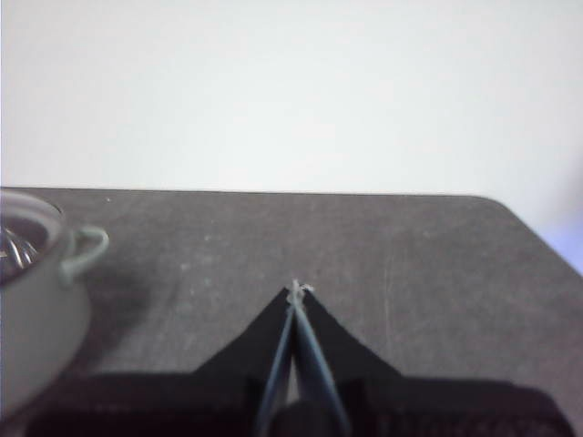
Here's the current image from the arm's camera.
> Measure pixel (361, 67) to the pot at (41, 291), straight line.
A. 90.1 cm B. 58.5 cm
B
> Measure pixel (138, 48) to pixel (392, 340), straight line.
A. 61.1 cm B. 105.1 cm
A
> Measure pixel (450, 303) to pixel (562, 15), straight line.
A. 28.3 cm B. 52.4 cm C. 97.1 cm
B
> Measure pixel (96, 137) to pixel (58, 327), straight line.
A. 10.4 cm B. 22.8 cm C. 49.9 cm
C
> I'm trying to tell which is farther from the camera, the pot at (41, 291) or pixel (361, 67).
A. pixel (361, 67) B. the pot at (41, 291)
A
